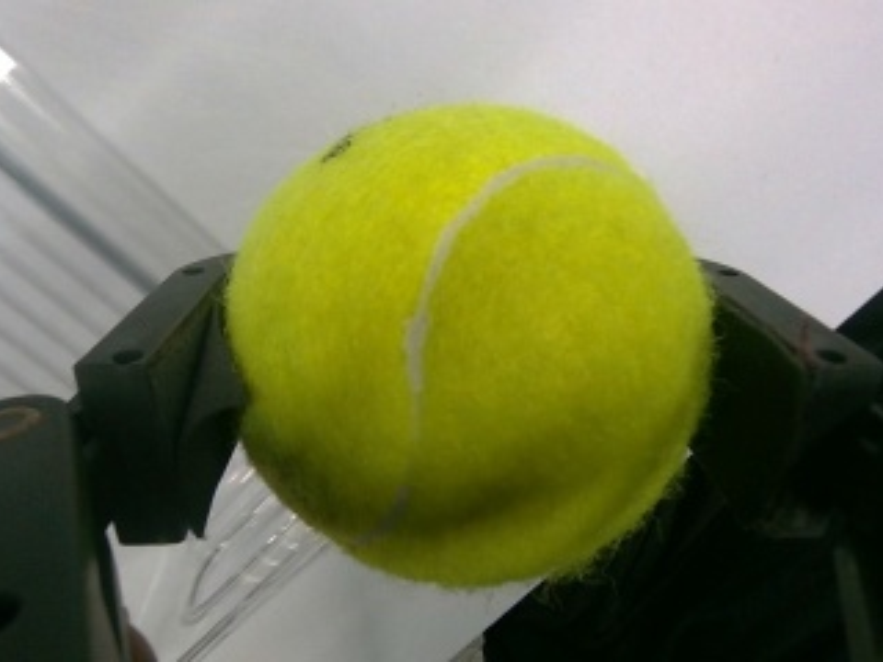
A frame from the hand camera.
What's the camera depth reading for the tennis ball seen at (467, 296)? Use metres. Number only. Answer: 0.071
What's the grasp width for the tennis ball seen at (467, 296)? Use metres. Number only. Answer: 0.066
